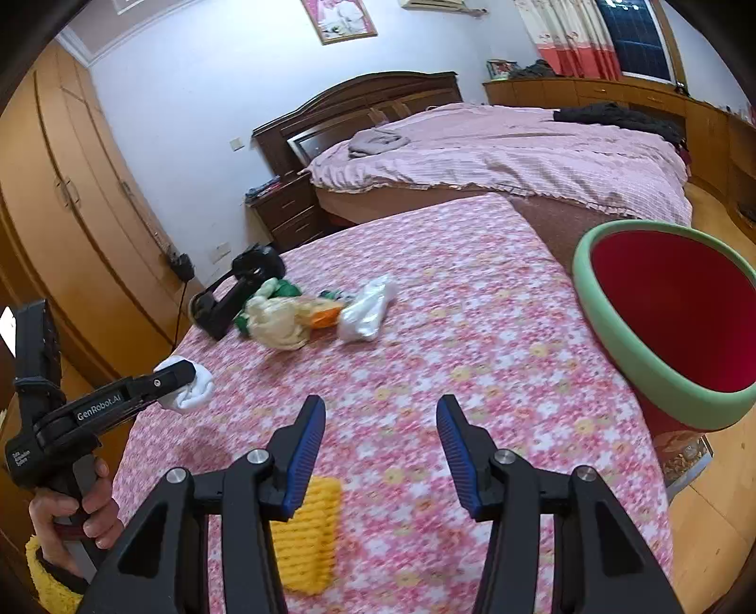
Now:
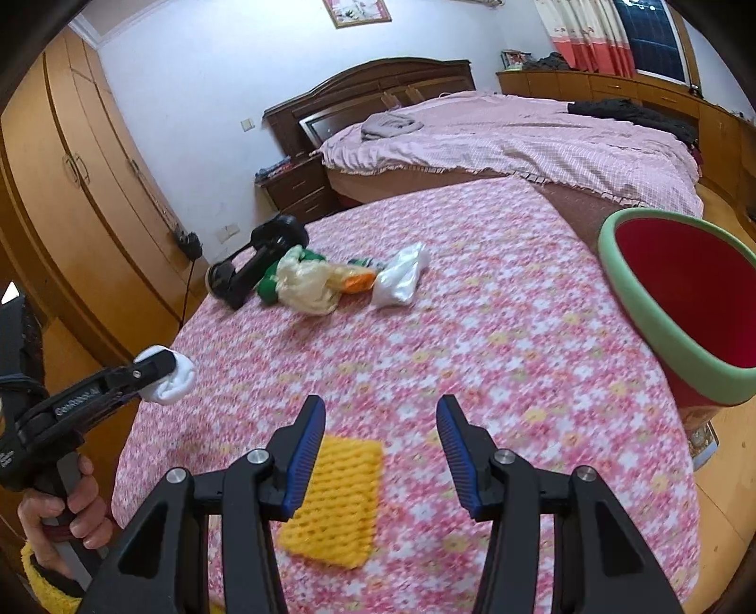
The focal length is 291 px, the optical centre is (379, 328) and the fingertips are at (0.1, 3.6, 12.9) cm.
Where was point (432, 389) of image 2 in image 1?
[390, 428]
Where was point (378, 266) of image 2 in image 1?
[347, 299]
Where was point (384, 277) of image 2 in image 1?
[349, 313]
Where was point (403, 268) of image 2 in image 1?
[369, 302]
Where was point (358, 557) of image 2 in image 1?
[316, 585]
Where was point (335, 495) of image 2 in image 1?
[295, 527]
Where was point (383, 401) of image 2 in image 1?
[344, 439]
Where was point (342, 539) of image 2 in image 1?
[301, 568]
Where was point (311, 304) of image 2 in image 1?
[280, 341]
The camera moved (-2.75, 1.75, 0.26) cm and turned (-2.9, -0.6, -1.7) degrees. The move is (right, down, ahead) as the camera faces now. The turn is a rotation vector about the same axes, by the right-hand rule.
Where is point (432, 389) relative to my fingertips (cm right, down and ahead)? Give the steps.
Match in image 1: (390, 428)
Lens distortion: small
With the camera's turn undone = (390, 428) rotated by (2.9, 0.6, 1.7) degrees = (390, 412)
Parallax in x = 390 - 432 = -42 px
Pixels from centre = 390 - 379 = 11 px
Depth = (focal length · move right - pixels from centre · move ahead) / parallax = (291 · (-2.75) - 11 · 0.26) / (-42) = (-800.25 - 2.86) / (-42) = -803.11 / (-42) = 19.1 cm
Right of the camera ≈ 3.6 cm
Down from the camera ≈ 4.1 cm
Offset = (right, down, depth) - fingertips = (3.6, 4.1, 19.1) - (0.1, 3.6, 12.9) = (3.5, 0.5, 6.2) cm
Between the fingers? no
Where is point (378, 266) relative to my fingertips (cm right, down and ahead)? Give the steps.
Match in image 1: (347, 299)
Lens distortion: small
With the camera's turn undone = (347, 299) rotated by (2.9, 0.6, 1.7) degrees = (351, 283)
Parallax in x = 351 - 378 = -27 px
Pixels from centre = 351 - 379 = -28 px
Depth = (focal length · move right - pixels from centre · move ahead) / parallax = (291 · (-2.75) - (-28) · 0.26) / (-27) = (-800.25 - (-7.28)) / (-27) = -792.97 / (-27) = 29.4 cm
Right of the camera = (x - centre x) · depth / focal length = (378 - 379) · 29.4 / 291 = -0.1 cm
Down from the camera = (y - centre y) · depth / focal length = (266 - 328) · 29.4 / 291 = -6.3 cm
Offset = (right, down, depth) - fingertips = (-0.1, -6.3, 29.4) - (0.1, 3.6, 12.9) = (-0.2, -9.9, 16.5) cm
Between the fingers? no
